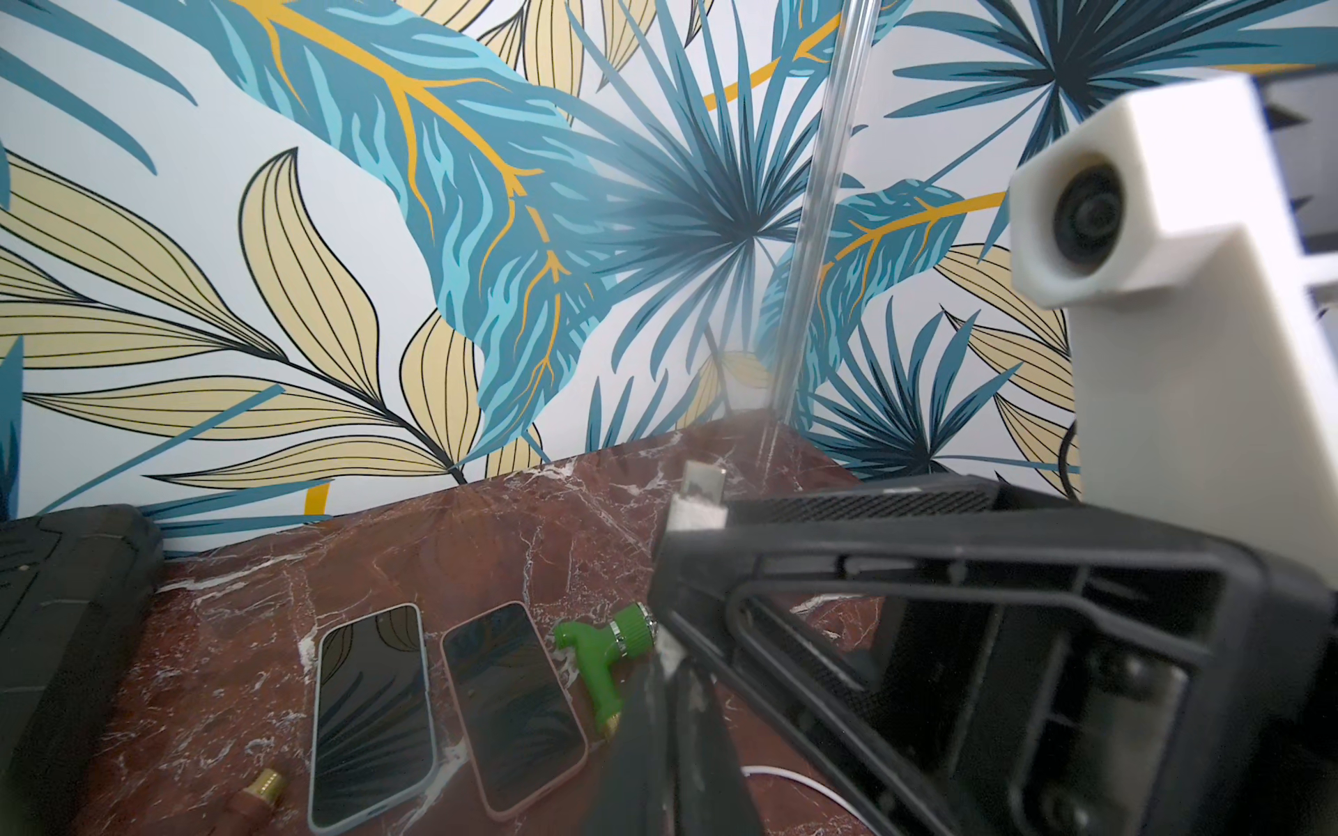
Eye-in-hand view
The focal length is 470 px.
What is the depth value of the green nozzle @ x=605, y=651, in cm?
39.0 centimeters

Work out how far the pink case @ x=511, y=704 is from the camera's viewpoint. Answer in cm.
36.0 centimeters

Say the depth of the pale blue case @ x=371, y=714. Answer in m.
0.344 meters

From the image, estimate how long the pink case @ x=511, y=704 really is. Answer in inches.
5.8 inches

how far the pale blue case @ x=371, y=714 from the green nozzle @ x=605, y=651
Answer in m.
0.175 meters

